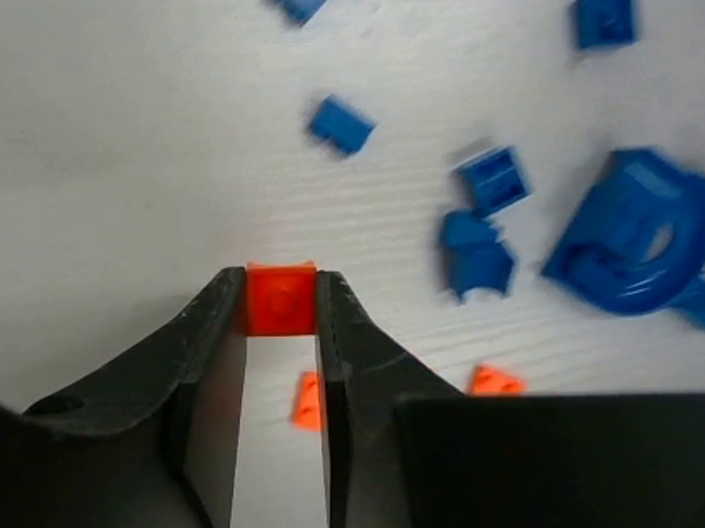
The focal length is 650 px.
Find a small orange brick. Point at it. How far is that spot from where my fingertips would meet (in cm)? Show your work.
Where the fingertips would meet: at (291, 285), depth ~ 14.9 cm
Small orange brick: at (279, 298), depth ~ 14.6 cm
Ahead = object depth - fingertip depth = 14.6 - 14.9 = -0.3 cm
Right of the fingertips ~ -0.3 cm
Down from the fingertips ~ 0.3 cm
Distance = sqrt(ahead**2 + right**2 + down**2) = sqrt((-0.3)**2 + (-0.3)**2 + 0.3**2) = 0.5 cm
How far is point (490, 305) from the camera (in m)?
0.202
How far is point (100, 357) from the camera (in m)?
0.181
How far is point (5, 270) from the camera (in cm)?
17.5
